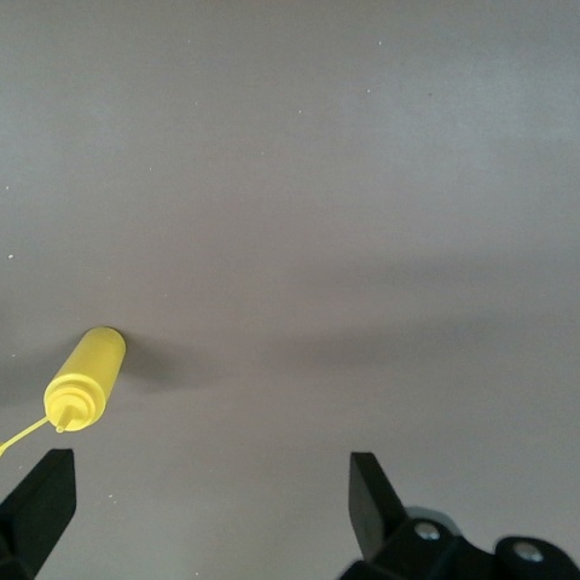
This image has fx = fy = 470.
**Do I correct left or right to get aligned with the yellow squeeze bottle?**
left

**After going 8.3 cm forward, am I still short of the yellow squeeze bottle?**
yes

